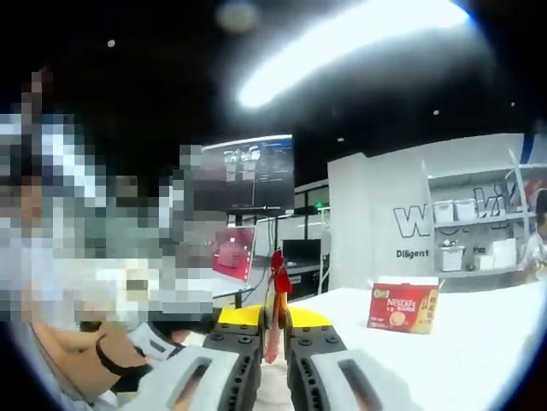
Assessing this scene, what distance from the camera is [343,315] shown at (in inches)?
25.66

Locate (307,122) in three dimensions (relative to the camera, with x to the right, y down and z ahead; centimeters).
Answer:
(45.4, -139.6, 223.8)

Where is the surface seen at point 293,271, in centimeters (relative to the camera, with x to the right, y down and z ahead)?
(26.1, 69.4, 246.3)

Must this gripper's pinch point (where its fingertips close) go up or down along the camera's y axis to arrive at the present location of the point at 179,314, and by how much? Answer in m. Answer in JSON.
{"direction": "down", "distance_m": 0.044}

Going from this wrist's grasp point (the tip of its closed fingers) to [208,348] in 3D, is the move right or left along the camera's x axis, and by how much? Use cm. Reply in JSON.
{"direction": "left", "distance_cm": 3.9}

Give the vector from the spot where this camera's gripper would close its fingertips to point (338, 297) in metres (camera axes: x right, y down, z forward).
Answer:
(0.354, 0.375, 0.799)

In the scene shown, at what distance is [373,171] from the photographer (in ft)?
8.611

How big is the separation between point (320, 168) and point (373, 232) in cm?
161.1

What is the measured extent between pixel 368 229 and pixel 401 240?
1.822 feet

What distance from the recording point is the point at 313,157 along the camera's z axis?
3.049 meters

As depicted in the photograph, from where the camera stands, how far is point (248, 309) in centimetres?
10.5

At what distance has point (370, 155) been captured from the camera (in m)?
2.662

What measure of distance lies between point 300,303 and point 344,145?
8.498ft

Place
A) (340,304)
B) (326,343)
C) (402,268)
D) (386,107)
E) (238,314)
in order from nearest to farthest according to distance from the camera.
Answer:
1. (326,343)
2. (238,314)
3. (340,304)
4. (386,107)
5. (402,268)

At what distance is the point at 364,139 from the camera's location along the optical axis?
7.680 feet

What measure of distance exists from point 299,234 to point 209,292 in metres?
3.798

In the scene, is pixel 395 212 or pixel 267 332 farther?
pixel 395 212

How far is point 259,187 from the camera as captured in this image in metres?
0.727

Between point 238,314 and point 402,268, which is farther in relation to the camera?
point 402,268

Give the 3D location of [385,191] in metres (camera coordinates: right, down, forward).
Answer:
(1.748, -0.491, 2.462)

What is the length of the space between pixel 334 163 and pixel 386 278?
2807 mm

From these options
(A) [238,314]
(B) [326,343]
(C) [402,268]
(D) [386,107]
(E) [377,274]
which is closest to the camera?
(B) [326,343]

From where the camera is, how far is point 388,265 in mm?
2313

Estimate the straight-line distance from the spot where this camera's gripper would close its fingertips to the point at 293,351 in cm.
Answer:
6.6

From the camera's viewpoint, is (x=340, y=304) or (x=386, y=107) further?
(x=386, y=107)

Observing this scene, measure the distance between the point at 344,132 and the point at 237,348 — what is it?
9.278 feet

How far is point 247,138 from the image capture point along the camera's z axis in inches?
30.09
